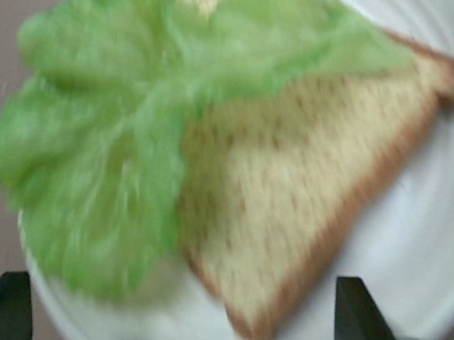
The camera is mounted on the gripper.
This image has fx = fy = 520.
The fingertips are 4 cm off the table.
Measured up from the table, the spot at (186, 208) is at 2 cm.
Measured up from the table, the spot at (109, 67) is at 5 cm.
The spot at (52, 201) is 4 cm above the table.
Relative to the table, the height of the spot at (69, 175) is 4 cm.
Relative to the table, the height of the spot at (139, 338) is 2 cm.
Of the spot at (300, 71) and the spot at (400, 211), the spot at (300, 71) is higher.
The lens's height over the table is 20 cm.
